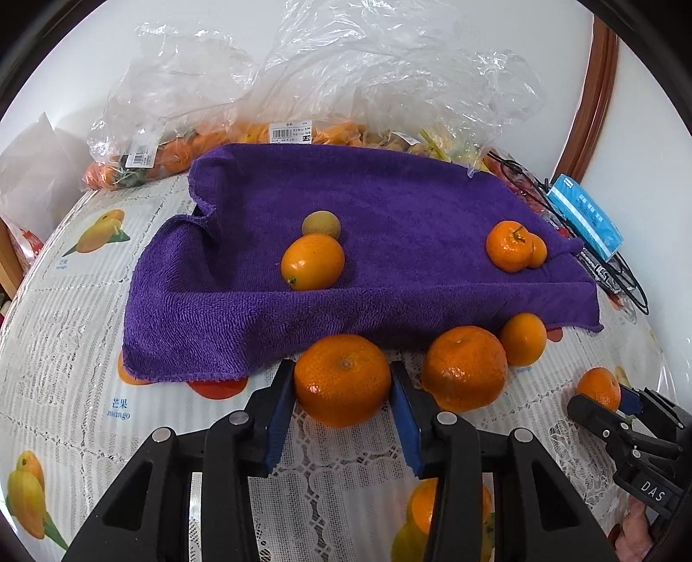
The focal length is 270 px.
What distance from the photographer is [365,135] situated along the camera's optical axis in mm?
307

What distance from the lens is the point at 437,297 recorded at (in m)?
0.123

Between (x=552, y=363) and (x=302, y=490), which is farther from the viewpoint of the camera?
(x=552, y=363)

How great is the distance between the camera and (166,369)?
4.17 inches

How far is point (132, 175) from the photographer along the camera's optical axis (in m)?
0.208

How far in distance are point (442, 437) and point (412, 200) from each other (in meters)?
0.237

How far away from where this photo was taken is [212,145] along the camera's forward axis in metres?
0.267

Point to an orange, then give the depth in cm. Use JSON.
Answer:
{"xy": [343, 381], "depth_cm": 9.5}

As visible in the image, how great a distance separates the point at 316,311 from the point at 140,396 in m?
0.103

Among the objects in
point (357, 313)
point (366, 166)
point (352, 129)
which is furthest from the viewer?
point (352, 129)

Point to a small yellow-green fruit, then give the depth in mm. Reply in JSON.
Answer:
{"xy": [319, 224], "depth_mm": 169}

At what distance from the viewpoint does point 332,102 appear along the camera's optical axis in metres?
0.251

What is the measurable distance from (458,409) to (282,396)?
0.079m

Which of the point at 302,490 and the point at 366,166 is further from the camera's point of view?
the point at 366,166

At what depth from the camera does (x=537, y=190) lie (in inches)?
11.88

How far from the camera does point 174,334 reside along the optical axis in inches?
3.90

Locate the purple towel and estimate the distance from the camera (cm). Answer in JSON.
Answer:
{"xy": [389, 194], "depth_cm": 25.3}

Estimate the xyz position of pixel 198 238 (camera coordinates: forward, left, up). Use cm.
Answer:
(13.0, 8.0, 3.4)

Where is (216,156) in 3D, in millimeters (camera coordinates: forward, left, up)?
(195, 113, 129)

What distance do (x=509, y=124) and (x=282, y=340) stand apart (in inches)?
13.74
